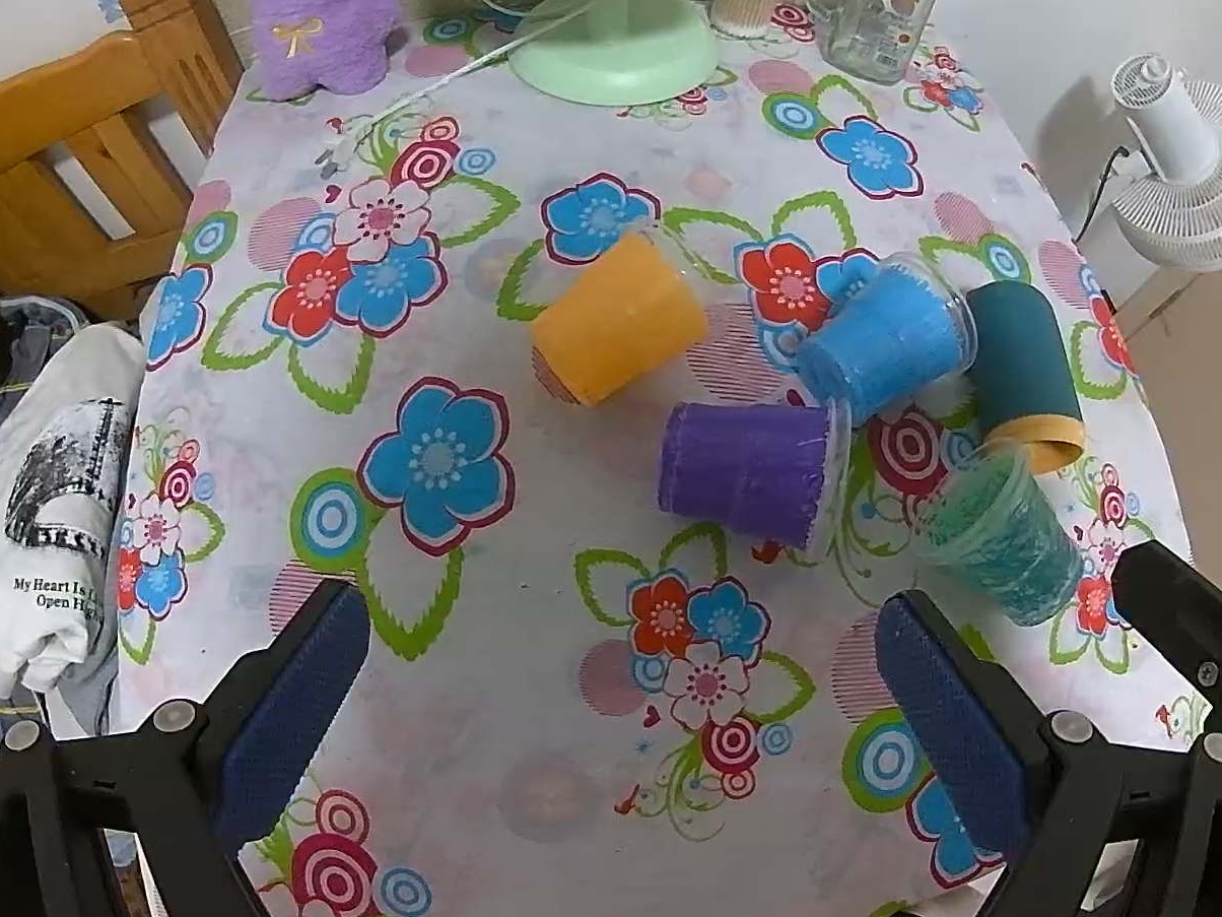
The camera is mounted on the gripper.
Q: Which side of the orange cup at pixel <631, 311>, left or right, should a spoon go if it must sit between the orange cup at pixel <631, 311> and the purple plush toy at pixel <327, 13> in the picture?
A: left
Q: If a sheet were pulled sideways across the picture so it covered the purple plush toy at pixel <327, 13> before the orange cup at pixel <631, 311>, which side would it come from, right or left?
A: left
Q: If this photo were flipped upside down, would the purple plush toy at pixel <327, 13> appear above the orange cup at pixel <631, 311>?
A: no
